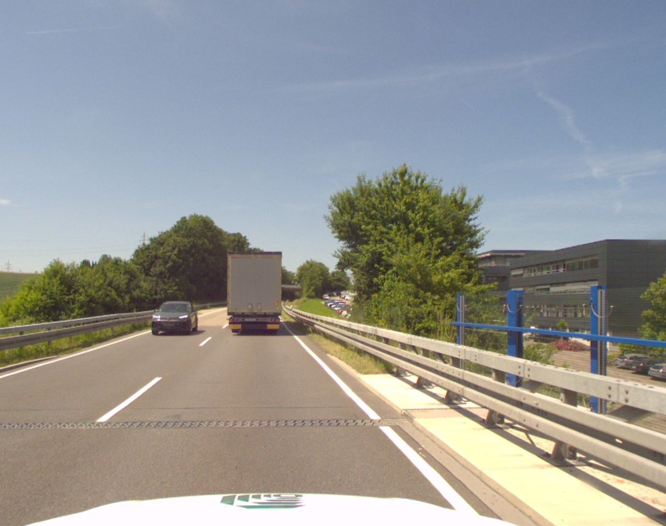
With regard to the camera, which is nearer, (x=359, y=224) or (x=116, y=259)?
(x=359, y=224)

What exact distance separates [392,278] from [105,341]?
570 inches

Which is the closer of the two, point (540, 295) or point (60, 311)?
point (60, 311)

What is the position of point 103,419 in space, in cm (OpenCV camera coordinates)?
(-298, 200, 606)

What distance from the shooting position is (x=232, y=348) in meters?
16.7

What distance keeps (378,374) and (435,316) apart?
13.0 m

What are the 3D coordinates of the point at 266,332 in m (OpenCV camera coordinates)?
(-3.39, 3.43, 24.83)

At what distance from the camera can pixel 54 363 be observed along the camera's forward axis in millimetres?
12086

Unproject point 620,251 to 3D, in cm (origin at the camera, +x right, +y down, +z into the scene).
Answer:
(3516, -109, 6977)

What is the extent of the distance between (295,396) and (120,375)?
4.54m

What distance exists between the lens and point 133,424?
19.5 ft

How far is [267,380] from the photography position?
31.4ft

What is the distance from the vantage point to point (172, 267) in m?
73.8

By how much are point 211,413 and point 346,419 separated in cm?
186

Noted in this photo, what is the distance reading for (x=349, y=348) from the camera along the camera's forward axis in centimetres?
1428

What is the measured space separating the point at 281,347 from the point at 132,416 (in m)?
10.6

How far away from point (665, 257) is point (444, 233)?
54517mm

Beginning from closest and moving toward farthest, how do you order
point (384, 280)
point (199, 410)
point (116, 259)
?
point (199, 410) < point (384, 280) < point (116, 259)

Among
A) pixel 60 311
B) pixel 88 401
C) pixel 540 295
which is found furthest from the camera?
pixel 540 295

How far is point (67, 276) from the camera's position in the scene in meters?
46.9

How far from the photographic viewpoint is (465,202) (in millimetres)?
29464

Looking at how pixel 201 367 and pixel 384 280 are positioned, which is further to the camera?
pixel 384 280

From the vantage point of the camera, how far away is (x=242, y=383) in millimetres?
9200
